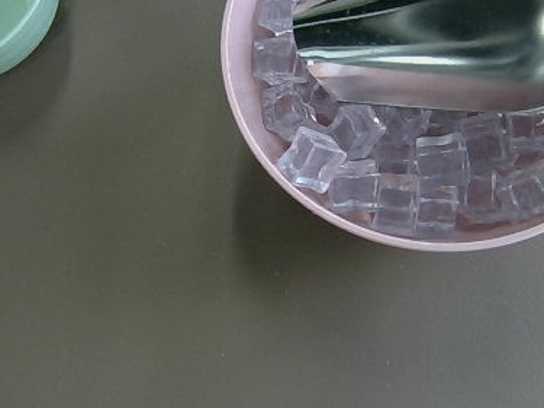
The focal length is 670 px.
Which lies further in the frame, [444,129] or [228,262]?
[228,262]

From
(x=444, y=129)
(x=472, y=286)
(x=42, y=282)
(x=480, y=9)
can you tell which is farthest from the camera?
(x=42, y=282)

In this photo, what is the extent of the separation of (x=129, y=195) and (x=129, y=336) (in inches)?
3.20

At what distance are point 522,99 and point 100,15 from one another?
0.880 feet

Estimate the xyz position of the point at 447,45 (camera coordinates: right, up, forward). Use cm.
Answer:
(7.8, 7.1, 29.6)

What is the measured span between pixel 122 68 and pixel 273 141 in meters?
0.140

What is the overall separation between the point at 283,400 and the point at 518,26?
221 mm

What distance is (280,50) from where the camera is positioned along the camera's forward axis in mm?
330

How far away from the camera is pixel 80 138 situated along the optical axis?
16.17 inches

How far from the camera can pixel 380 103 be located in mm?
326

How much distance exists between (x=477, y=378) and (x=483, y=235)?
0.092 metres

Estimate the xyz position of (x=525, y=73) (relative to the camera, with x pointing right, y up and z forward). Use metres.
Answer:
(0.111, 0.057, 0.289)

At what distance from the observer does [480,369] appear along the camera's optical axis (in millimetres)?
355

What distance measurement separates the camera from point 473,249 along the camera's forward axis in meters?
0.280

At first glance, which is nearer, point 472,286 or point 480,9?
point 480,9

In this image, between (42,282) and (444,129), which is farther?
(42,282)

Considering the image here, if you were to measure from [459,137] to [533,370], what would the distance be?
0.132 meters

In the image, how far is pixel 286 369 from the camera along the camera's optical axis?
36.6 centimetres

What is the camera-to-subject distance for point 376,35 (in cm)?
31.0

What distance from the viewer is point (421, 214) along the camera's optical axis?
32.6cm

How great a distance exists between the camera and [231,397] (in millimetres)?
366

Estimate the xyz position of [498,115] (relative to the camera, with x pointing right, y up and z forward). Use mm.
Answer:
(111, 43, 325)

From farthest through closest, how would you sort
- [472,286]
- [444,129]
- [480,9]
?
[472,286] > [444,129] > [480,9]
